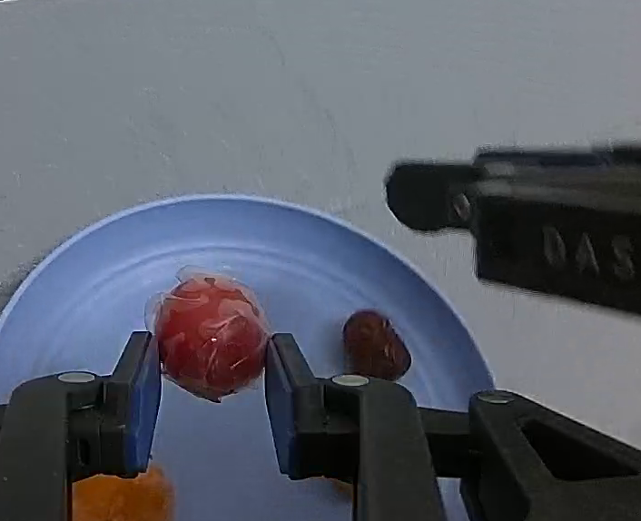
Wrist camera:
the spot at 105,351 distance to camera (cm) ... 25.1
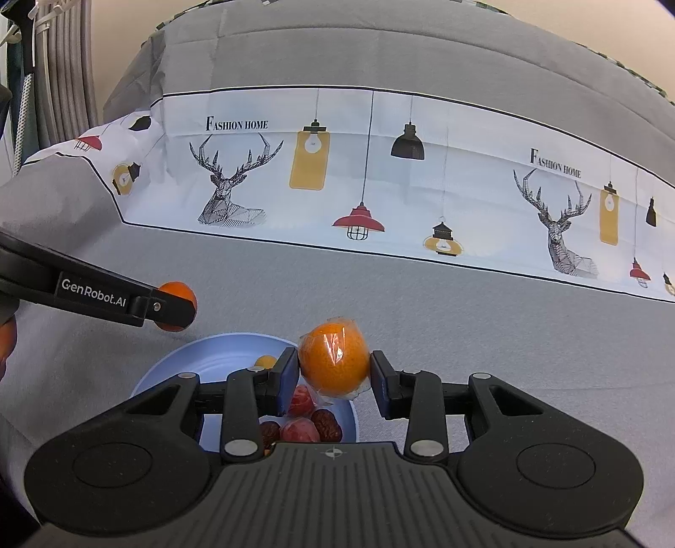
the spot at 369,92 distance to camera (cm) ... 48.6
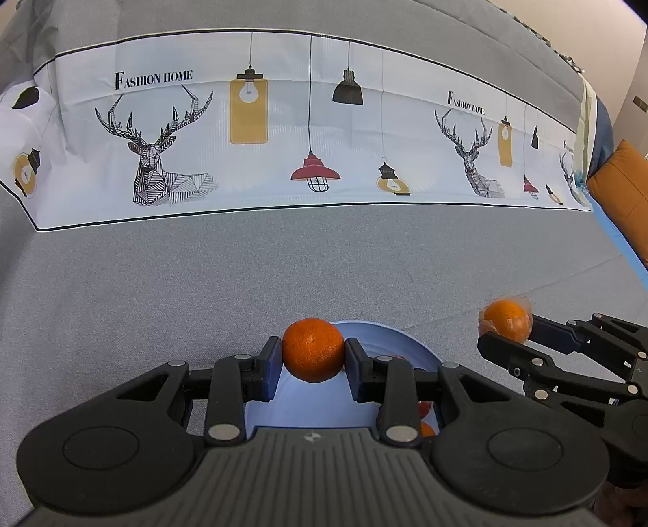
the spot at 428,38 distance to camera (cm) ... 45.6
